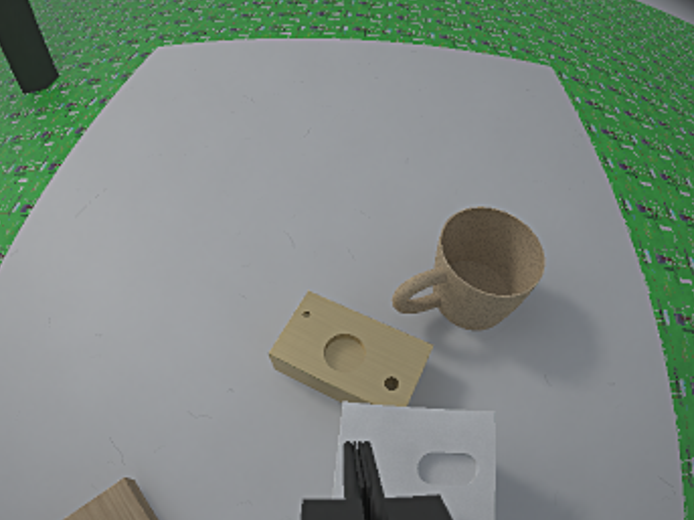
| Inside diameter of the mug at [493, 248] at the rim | 6.9 centimeters |
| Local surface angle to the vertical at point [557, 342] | 90° |
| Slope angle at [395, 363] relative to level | 0° |
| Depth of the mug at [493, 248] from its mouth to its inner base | 5.5 centimeters |
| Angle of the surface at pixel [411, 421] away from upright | 90° |
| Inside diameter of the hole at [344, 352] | 2.5 centimeters |
